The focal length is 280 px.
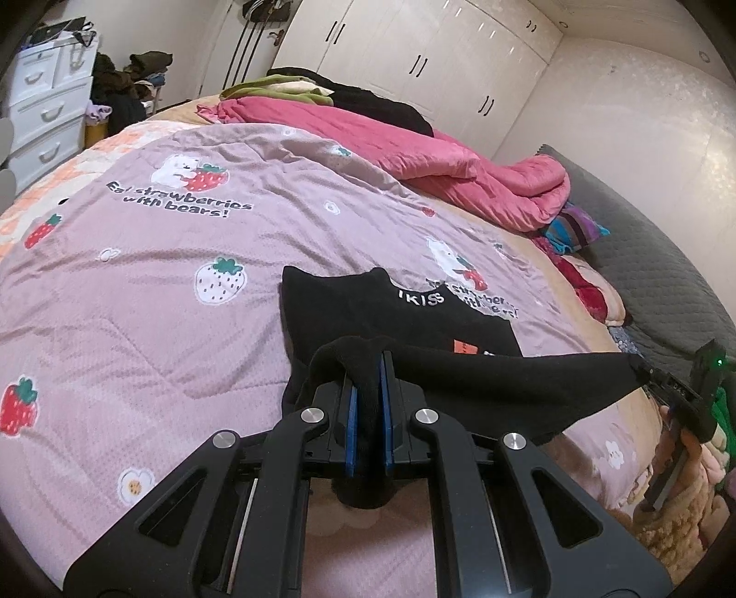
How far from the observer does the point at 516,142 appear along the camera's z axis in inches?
90.50

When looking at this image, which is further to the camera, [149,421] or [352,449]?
[149,421]

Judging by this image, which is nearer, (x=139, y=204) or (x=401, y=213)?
(x=139, y=204)

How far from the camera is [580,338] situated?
0.601 m

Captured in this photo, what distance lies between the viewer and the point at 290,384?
0.796ft

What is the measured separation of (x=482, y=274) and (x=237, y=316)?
1.792ft

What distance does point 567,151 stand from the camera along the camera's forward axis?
1713 mm

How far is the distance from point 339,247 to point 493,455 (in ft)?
1.282

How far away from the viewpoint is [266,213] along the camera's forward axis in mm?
414

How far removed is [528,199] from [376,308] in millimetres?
1367

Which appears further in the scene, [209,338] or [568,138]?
[568,138]

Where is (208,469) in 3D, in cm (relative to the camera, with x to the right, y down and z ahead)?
(-4.0, 4.4, 5.2)

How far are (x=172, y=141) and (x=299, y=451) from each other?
685mm

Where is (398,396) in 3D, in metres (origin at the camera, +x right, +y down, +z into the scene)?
(0.010, 0.035, 0.091)

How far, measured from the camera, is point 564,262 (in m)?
1.164

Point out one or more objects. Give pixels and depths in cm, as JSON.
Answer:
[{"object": "rolled pink duvet", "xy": [460, 160], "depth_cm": 94.0}, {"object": "pink strawberry bedspread", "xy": [138, 285], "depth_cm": 22.7}, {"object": "small black shirt", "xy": [368, 308], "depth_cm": 35.5}]

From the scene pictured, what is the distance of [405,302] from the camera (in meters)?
0.408

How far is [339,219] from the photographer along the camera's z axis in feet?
1.647
